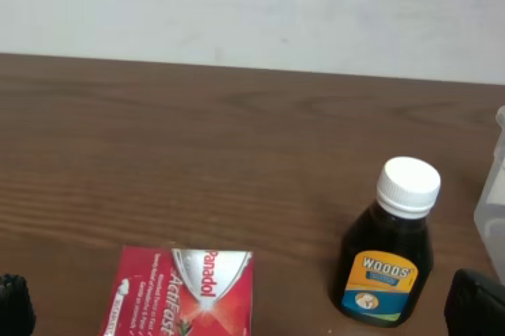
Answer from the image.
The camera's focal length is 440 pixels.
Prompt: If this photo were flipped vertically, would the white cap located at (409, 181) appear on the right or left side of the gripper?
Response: Right

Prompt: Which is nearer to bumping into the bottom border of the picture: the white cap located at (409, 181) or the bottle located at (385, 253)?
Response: The bottle

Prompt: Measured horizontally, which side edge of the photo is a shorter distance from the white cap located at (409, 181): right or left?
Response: Right

